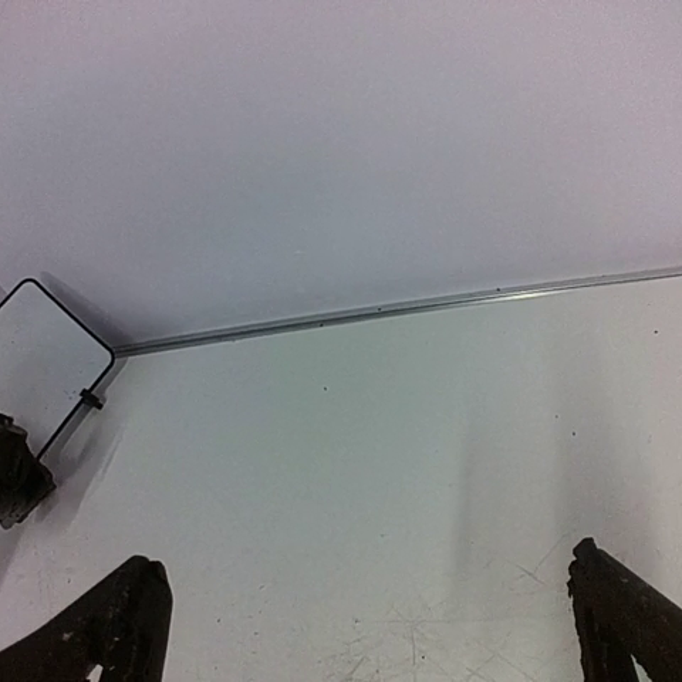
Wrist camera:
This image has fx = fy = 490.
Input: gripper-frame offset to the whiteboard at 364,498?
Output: left: 0.2 cm, then down: 23.3 cm, then forward: 26.5 cm
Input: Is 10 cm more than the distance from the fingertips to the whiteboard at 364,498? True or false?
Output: false
